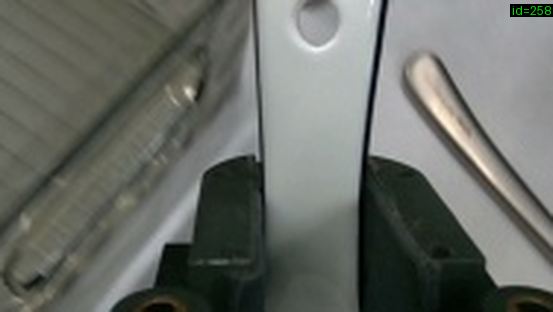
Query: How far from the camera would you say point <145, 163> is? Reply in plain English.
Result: 200 millimeters.
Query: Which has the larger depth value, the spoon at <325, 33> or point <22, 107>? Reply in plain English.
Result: Point <22, 107>.
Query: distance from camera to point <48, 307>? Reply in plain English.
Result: Approximately 197 millimeters.
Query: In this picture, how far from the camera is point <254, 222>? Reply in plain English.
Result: I'd estimate 79 millimeters.
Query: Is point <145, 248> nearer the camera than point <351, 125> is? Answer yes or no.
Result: No
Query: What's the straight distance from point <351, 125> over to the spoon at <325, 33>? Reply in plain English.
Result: I get 12 millimeters.
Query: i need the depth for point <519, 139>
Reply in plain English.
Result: It's about 258 millimeters away.
